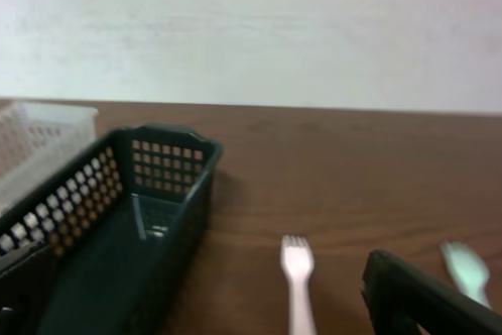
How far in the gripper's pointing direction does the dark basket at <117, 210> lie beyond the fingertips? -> 229 mm.
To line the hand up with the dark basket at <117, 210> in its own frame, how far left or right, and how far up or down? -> Left: 101 mm, down: 137 mm.
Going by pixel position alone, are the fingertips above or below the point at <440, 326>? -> Above.
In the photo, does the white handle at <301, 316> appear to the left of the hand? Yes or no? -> No.
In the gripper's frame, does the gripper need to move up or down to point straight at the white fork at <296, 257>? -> Down.
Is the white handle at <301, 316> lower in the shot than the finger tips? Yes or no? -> Yes.
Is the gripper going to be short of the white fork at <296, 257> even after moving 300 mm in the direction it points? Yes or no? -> No.
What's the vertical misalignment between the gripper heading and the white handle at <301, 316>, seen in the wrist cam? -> Down: 152 mm.
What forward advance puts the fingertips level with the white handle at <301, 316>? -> 108 mm.
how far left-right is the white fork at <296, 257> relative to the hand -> Right: 81 mm.
